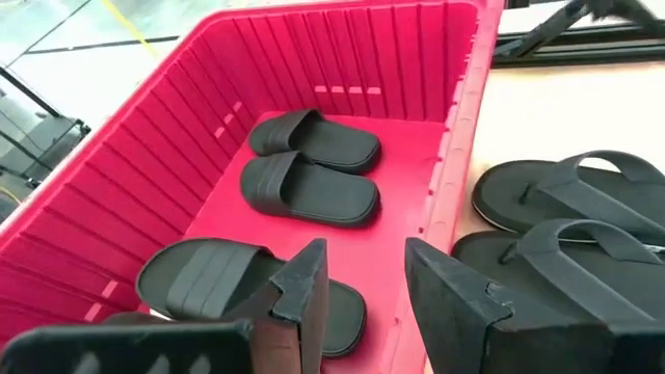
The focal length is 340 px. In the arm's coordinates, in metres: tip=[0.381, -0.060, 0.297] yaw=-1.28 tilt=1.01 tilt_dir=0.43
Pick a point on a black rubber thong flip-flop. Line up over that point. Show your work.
Black rubber thong flip-flop: at (530, 192)
Going straight down, the gripper lands at: (394, 335)
Gap right in the image ≈ 0.173 m
Gap up in the image ≈ 0.194 m
Image right, in the arm's axes = (cos(yaw), sin(yaw)) = (cos(-1.28), sin(-1.28)) = (0.287, -0.958)
Image up, in the arm's axes = (-sin(yaw), cos(yaw)) = (0.958, 0.287)
Move = gap right × image right + gap up × image up = 0.173 × (0.287, -0.958) + 0.194 × (0.958, 0.287) = (0.236, -0.110) m
New position = tip + move = (0.381, -0.060) + (0.236, -0.110) = (0.617, -0.170) m
Length of the move = √(0.236² + (-0.110)²) = 0.260 m
Lined up already (within 0.02 m)? 0.260 ≥ 0.02, so no
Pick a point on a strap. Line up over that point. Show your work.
Strap: at (568, 276)
Going straight down, the gripper lands at: (394, 335)
Gap right in the image ≈ 0.162 m
Gap up in the image ≈ 0.075 m
Image right, in the arm's axes = (cos(yaw), sin(yaw)) = (cos(-1.28), sin(-1.28)) = (0.287, -0.958)
Image up, in the arm's axes = (-sin(yaw), cos(yaw)) = (0.958, 0.287)
Move = gap right × image right + gap up × image up = 0.162 × (0.287, -0.958) + 0.075 × (0.958, 0.287) = (0.118, -0.134) m
New position = tip + move = (0.381, -0.060) + (0.118, -0.134) = (0.499, -0.194) m
Length of the move = √(0.118² + (-0.134)²) = 0.179 m
Lined up already (within 0.02 m)? 0.179 ≥ 0.02, so no
